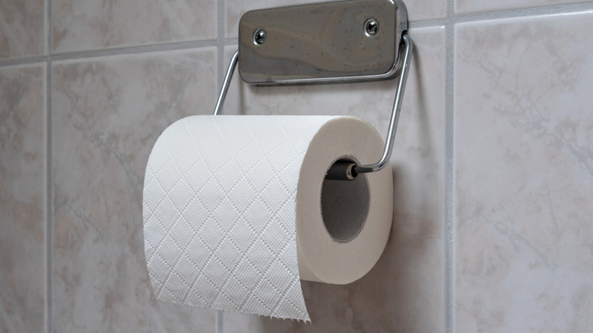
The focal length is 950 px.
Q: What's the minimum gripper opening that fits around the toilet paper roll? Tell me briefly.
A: The toilet paper roll: about 11 centimetres.
